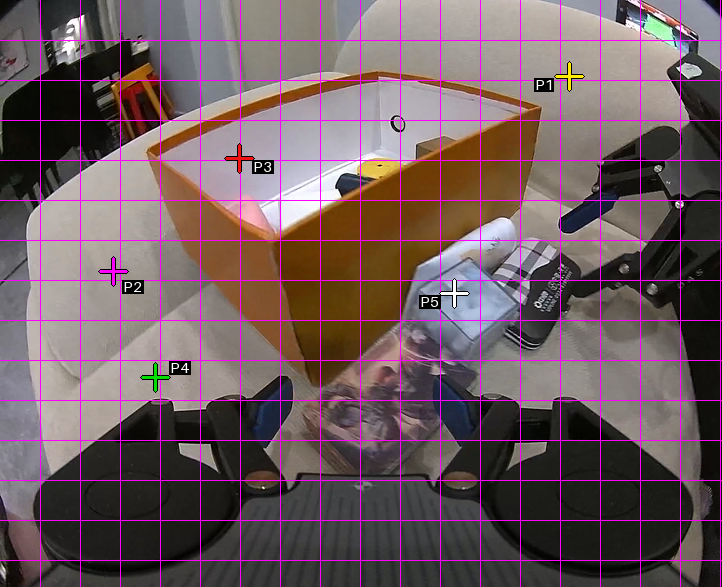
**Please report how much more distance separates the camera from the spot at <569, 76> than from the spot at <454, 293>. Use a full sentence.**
How much farther the spot at <569, 76> is than the spot at <454, 293> from the camera: 12.3 cm.

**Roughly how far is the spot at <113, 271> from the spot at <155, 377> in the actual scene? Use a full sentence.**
The Euclidean distance from the spot at <113, 271> to the spot at <155, 377> measures 13.4 cm.

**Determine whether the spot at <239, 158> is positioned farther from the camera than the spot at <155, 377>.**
yes

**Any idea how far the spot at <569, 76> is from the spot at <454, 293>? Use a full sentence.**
The segment joining the spot at <569, 76> and the spot at <454, 293> has a length of 40.0 cm.

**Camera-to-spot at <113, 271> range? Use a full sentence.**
The depth of the spot at <113, 271> is 27.2 cm.

